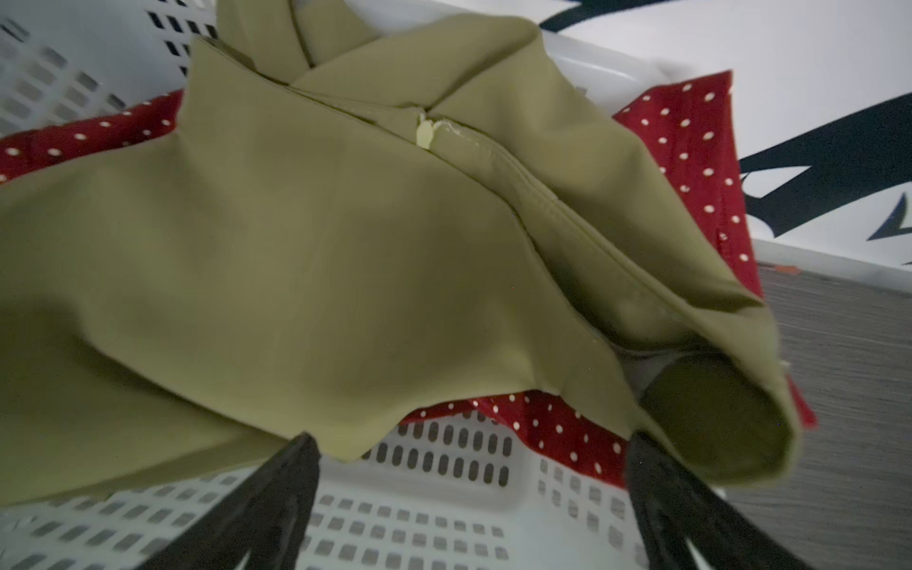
> If the image were rotated 90 degrees clockwise, would the crumpled olive-green cloth skirt at (305, 257) be below or above the red white-dotted skirt at (691, 143)?
above
> From the camera's view, a person staring at the crumpled olive-green cloth skirt at (305, 257) hears 'look at the red white-dotted skirt at (691, 143)'. Which way do they turn, left or right?
right
